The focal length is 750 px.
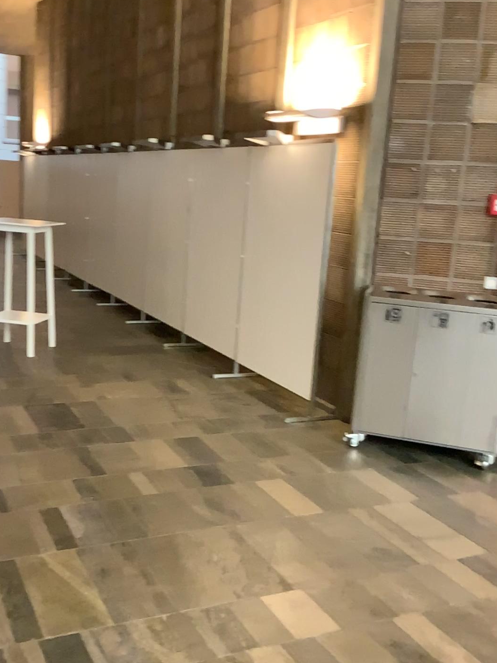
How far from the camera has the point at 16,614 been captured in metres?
2.74

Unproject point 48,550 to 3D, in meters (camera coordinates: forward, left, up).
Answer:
(3.21, 0.86, -0.94)

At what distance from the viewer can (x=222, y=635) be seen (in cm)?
273

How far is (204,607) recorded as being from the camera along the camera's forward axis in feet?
9.52

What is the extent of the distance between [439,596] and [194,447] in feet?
6.15

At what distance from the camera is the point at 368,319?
472 cm

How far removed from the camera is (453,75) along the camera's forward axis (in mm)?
4903

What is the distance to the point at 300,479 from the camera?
426 centimetres

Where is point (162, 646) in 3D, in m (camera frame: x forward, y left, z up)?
(2.63, 0.30, -1.09)

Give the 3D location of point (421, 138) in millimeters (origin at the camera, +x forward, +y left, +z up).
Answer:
(5001, -1143, 1274)

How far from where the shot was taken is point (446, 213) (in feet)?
16.5

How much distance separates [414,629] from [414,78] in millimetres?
3510

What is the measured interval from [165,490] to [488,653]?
1782 mm

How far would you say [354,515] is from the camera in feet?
12.7

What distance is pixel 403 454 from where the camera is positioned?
4761 mm
